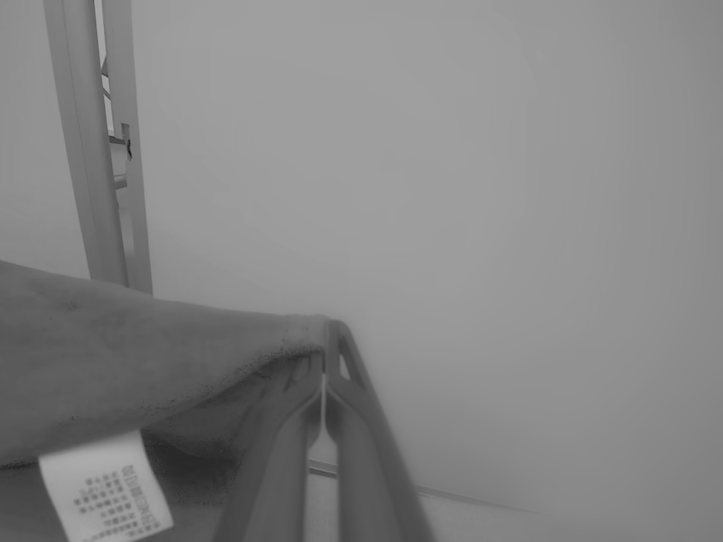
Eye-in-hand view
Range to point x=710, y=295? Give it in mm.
362 millimetres

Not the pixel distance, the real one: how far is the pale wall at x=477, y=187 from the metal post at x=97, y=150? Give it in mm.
370 millimetres

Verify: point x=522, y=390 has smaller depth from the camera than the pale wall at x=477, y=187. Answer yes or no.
No

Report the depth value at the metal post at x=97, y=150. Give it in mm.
354 millimetres

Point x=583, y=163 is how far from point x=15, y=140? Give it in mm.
545 millimetres

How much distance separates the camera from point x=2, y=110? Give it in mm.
343 millimetres

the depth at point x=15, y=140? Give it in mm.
354 millimetres

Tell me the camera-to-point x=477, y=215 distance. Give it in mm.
357 millimetres

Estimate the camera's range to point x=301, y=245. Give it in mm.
385 millimetres

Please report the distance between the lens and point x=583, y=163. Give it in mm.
333 millimetres

